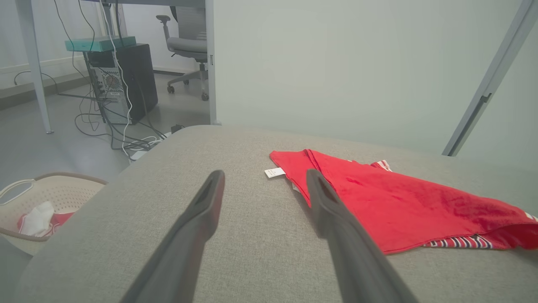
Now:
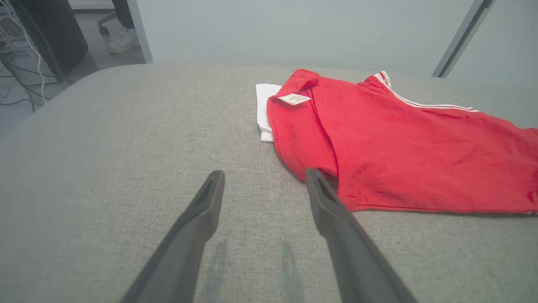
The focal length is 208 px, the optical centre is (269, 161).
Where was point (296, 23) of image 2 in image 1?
[328, 104]
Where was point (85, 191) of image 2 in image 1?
hidden
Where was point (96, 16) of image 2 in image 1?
[165, 76]
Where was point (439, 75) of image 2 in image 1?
[450, 152]
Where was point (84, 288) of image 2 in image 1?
[210, 244]
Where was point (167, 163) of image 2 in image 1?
[249, 189]
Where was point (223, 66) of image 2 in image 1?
[277, 134]
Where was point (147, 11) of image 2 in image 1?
[221, 87]
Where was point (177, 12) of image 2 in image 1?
[242, 90]
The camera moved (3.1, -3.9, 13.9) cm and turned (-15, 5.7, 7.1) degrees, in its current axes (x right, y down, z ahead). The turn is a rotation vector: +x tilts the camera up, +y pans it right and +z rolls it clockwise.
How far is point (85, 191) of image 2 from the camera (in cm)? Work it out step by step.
Same point in image 1: hidden, so can't triangulate
Estimated depth ≈ 17.3 cm
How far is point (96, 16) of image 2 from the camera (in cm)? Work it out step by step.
Same point in image 1: (165, 76)
Lens distortion: too large to triangulate
Estimated depth ≈ 213.9 cm
